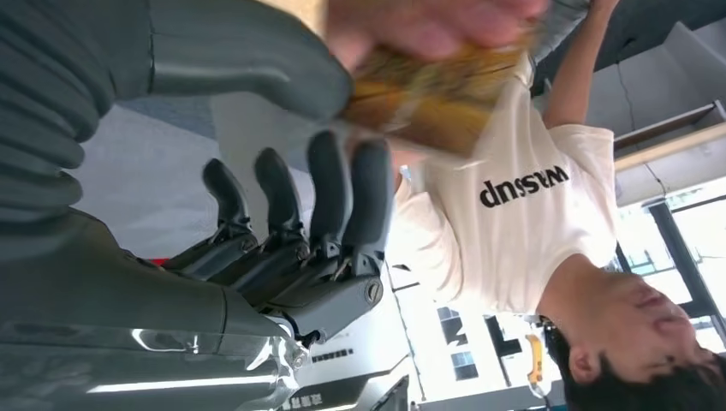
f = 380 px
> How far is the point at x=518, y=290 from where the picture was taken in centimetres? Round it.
56 cm
